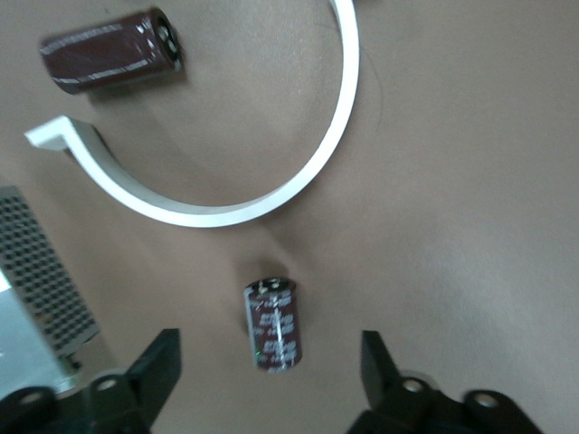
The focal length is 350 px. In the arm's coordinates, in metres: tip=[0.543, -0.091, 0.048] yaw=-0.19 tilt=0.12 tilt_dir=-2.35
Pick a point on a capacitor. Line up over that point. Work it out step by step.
Capacitor: at (273, 324)
Where the gripper would land: (277, 323)
Gap right in the picture ~ -0.002 m
Gap up in the picture ~ 0.001 m
Picture right, in the arm's axes = (cos(yaw), sin(yaw)) = (cos(-0.19), sin(-0.19)) = (0.982, -0.189)
Picture up, in the arm's axes = (-sin(yaw), cos(yaw)) = (0.189, 0.982)
Move = gap right * picture right + gap up * picture up = -0.002 * (0.982, -0.189) + 0.001 * (0.189, 0.982) = (-0.002, 0.001) m
New position = tip + move = (0.543, -0.091) + (-0.002, 0.001) = (0.541, -0.090) m
Length of the move = sqrt((-0.002)**2 + 0.001**2) = 0.002 m
Lined up to begin with (within 0.02 m)? 0.002 < 0.02, so yes
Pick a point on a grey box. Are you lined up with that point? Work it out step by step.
Grey box: at (40, 271)
Where the gripper would land: (277, 323)
Gap right in the picture ~ -0.145 m
Gap up in the picture ~ 0.025 m
Picture right, in the arm's axes = (cos(yaw), sin(yaw)) = (cos(-0.19), sin(-0.19)) = (0.982, -0.189)
Picture up, in the arm's axes = (-sin(yaw), cos(yaw)) = (0.189, 0.982)
Move = gap right * picture right + gap up * picture up = -0.145 * (0.982, -0.189) + 0.025 * (0.189, 0.982) = (-0.138, 0.052) m
New position = tip + move = (0.543, -0.091) + (-0.138, 0.052) = (0.405, -0.039) m
Length of the move = sqrt((-0.138)**2 + 0.052**2) = 0.147 m
Lined up (within 0.02 m)? 0.147 >= 0.02, so no
